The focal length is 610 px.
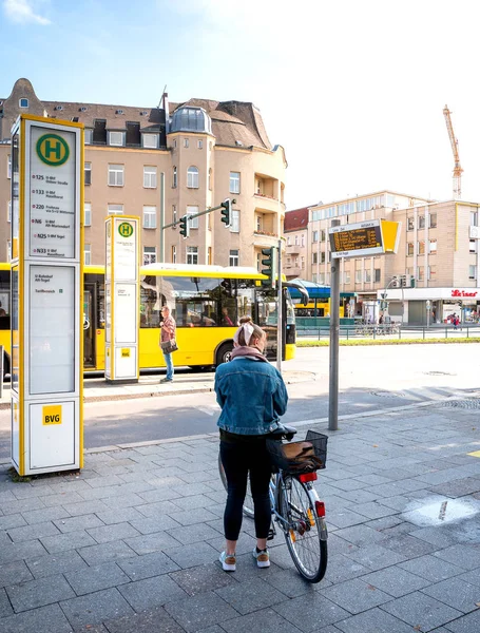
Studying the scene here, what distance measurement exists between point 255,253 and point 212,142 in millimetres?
9347

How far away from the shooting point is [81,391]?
6.52 metres

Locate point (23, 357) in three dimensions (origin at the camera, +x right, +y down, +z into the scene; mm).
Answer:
(-2193, 412, 6211)

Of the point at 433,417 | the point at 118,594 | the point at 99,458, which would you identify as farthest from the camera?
the point at 433,417

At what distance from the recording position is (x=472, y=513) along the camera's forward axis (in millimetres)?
5391

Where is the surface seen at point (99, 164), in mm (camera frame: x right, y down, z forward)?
(-10905, -11848, 47594)

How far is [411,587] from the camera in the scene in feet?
13.0

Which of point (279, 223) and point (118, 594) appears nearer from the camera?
point (118, 594)

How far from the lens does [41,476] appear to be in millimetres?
6430

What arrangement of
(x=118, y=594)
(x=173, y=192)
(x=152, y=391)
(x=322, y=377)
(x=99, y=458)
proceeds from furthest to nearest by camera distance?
(x=173, y=192) > (x=322, y=377) > (x=152, y=391) > (x=99, y=458) > (x=118, y=594)

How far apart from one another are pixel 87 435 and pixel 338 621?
6.14m

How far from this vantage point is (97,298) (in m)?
16.5

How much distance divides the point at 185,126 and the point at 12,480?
44.1 meters

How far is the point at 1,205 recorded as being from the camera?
45219mm

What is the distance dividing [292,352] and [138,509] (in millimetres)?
14358

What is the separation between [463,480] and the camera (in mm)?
6402

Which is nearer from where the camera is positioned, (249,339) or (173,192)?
(249,339)

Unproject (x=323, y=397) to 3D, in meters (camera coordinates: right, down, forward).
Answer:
(1.79, 1.73, 13.14)

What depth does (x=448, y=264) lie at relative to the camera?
71875mm

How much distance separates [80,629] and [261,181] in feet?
166

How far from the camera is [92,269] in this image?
16750mm

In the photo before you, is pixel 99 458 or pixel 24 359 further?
pixel 99 458

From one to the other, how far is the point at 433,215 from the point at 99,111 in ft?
140
